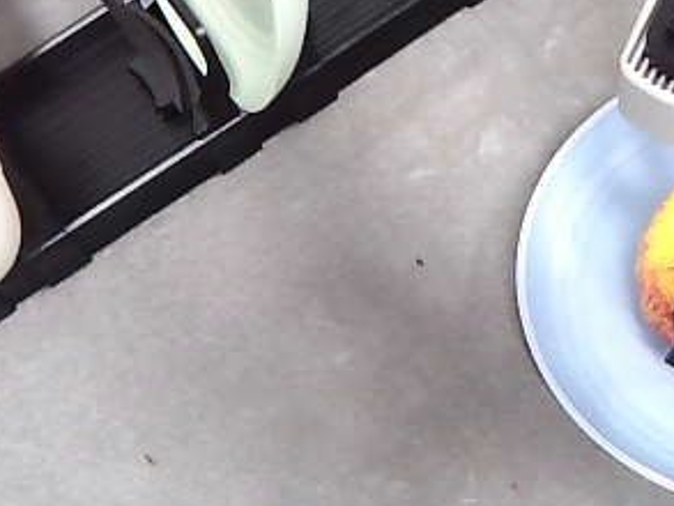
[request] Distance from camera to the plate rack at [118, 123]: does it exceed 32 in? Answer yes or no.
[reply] no
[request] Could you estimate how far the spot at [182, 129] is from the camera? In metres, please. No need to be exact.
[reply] 0.52 m
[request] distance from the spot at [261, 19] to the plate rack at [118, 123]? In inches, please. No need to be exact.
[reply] 4 in
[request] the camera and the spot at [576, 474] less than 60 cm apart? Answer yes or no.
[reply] yes
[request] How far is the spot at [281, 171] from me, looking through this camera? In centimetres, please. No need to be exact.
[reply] 50 cm
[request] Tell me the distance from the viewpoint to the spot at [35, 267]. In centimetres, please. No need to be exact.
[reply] 49 cm
